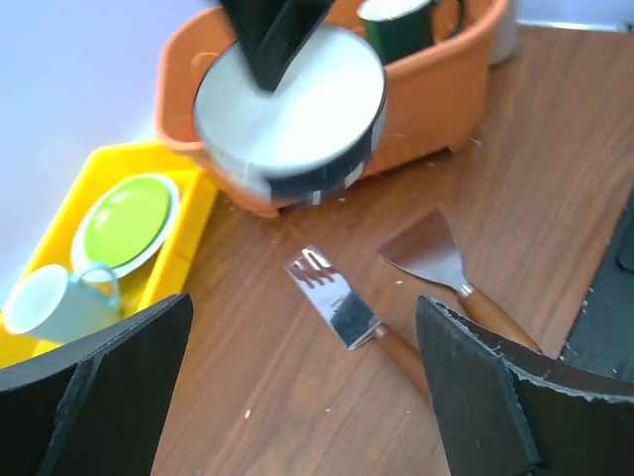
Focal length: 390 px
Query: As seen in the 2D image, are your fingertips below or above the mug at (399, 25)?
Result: below
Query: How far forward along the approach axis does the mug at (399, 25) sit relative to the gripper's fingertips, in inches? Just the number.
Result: 14.8
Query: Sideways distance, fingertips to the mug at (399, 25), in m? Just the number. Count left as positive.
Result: -0.095
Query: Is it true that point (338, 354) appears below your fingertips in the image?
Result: yes
